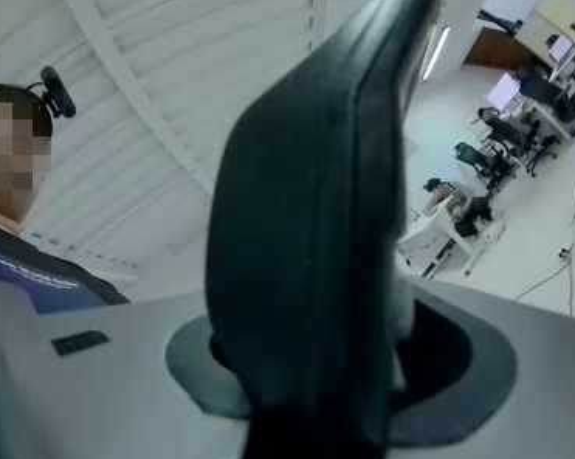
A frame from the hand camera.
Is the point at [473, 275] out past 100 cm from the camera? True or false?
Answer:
True
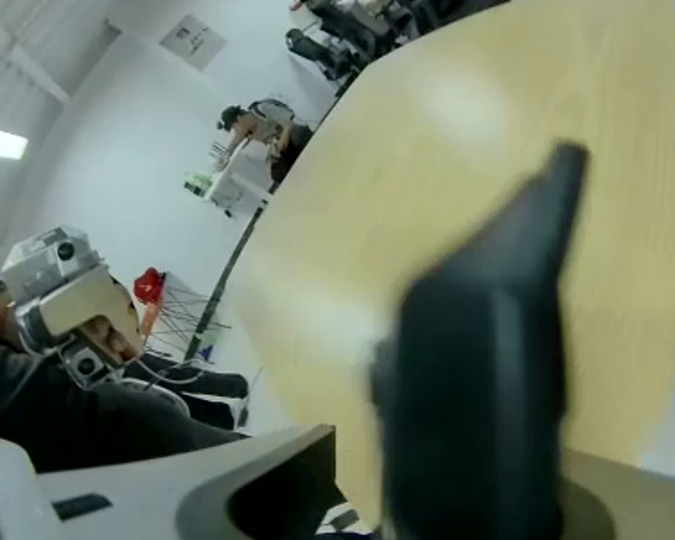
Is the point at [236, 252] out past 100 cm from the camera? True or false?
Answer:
True
